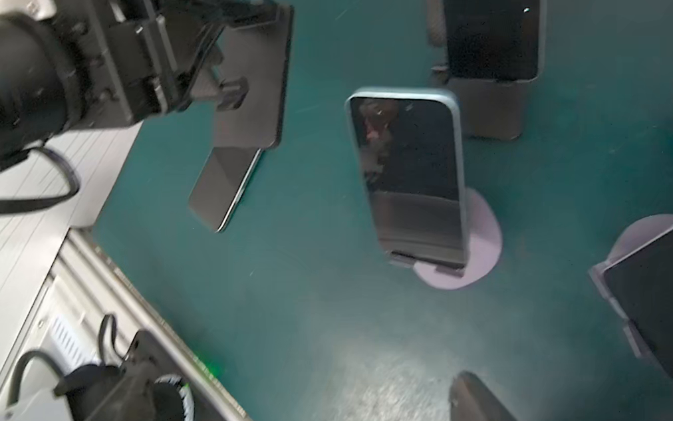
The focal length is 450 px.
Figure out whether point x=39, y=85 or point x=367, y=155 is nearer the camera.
Point x=39, y=85 is nearer.

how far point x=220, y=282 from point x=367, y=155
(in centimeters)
Looks like 29 centimetres.

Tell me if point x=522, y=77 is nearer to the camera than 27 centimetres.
nope

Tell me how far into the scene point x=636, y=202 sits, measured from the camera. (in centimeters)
Estimated at 36 centimetres.

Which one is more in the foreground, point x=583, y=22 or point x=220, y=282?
Point x=583, y=22 is nearer.

